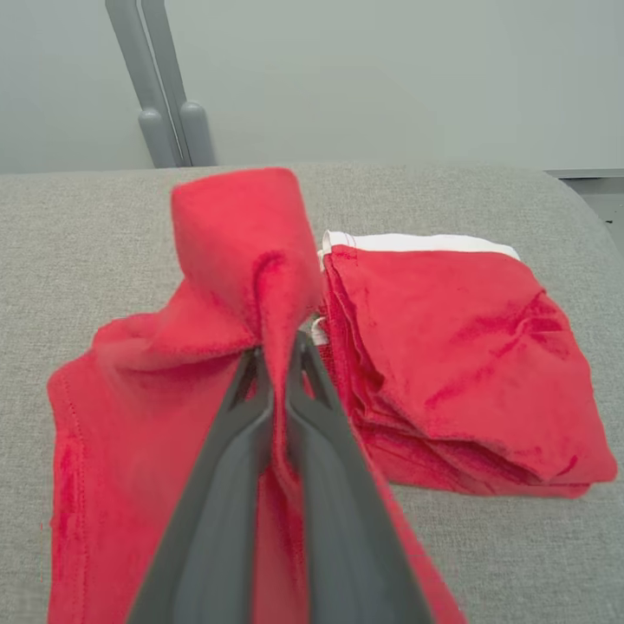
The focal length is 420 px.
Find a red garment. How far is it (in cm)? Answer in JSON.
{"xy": [462, 375], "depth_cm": 22.6}
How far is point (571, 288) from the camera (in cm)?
31.8
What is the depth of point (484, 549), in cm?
22.4
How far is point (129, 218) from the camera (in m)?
0.356
